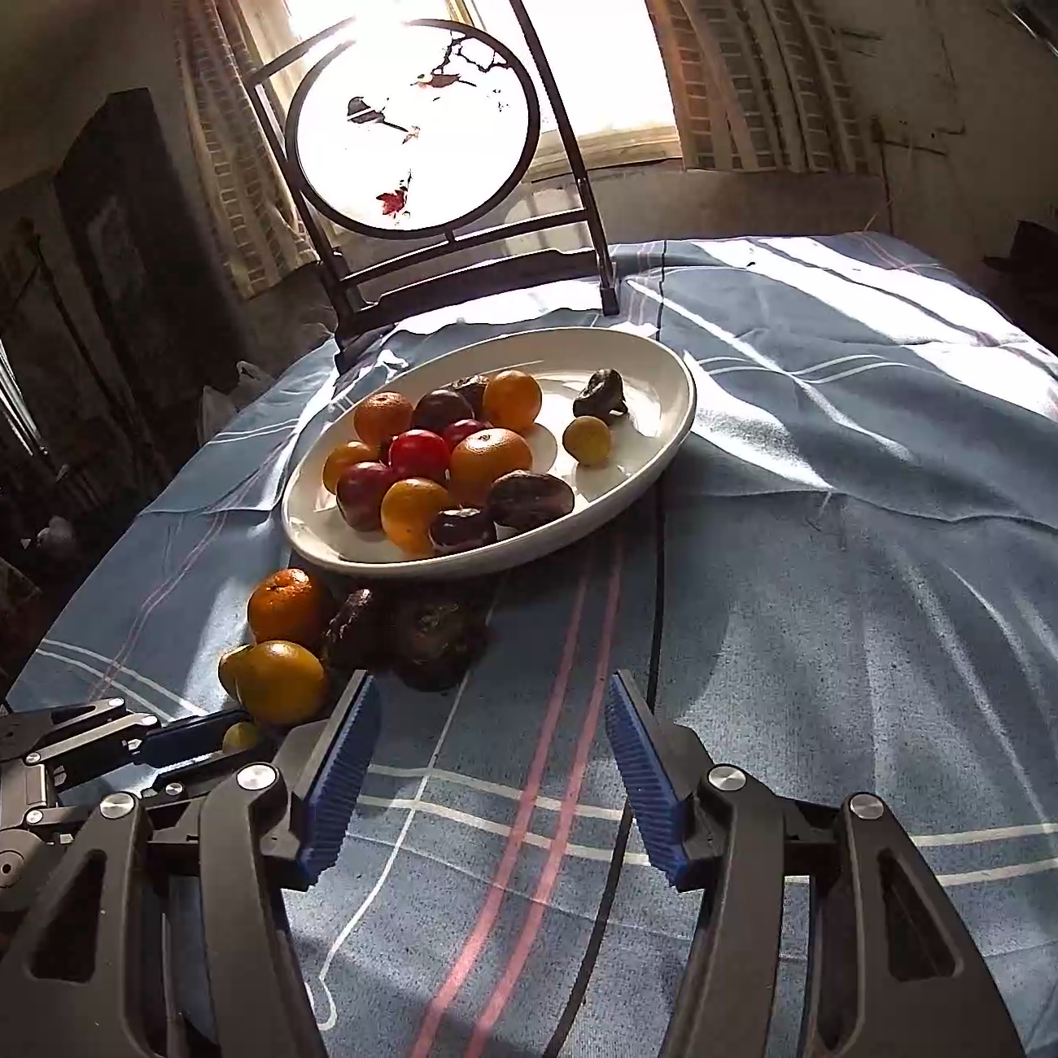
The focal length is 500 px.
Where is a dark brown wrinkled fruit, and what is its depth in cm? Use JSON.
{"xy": [466, 526], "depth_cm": 21.6}
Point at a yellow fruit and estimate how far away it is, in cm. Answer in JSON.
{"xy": [281, 677], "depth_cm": 18.9}
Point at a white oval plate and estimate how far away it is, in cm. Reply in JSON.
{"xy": [561, 358], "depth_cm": 34.9}
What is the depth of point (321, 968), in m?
0.109
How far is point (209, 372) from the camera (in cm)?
150.3
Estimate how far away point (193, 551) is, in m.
0.366
